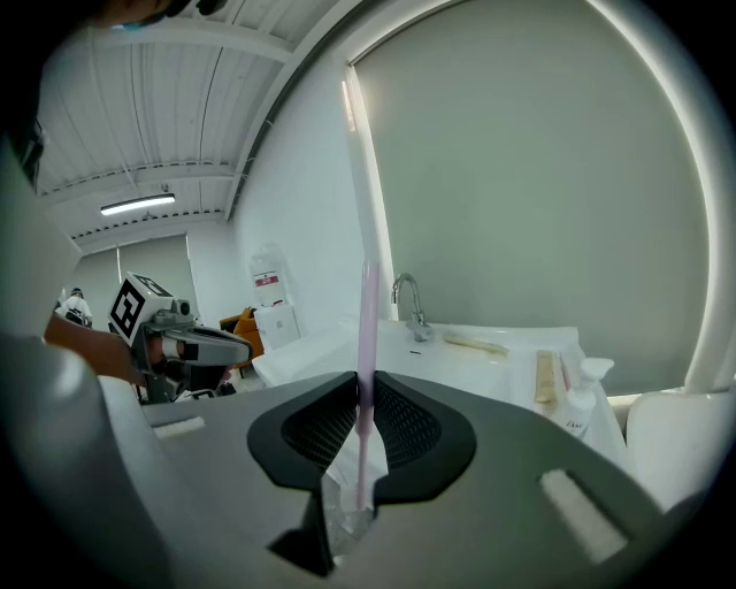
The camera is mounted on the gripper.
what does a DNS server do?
Translates domain names into IP addresses
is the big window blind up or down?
It's pulled down, with light showing around its edges.
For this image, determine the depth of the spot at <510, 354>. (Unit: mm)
405
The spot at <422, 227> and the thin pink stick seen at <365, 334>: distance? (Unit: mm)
724
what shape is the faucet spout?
It's a curved gooseneck that arcs over and points down.
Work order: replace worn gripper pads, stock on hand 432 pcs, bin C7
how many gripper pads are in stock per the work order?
432 pcs
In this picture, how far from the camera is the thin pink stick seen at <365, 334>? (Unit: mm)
115
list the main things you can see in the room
A white sink with a chrome faucet, a large window blind, a pinkish stick in the gripper, another gripper with a square marker, some tubes and bottles by the sink, and a ceiling light.
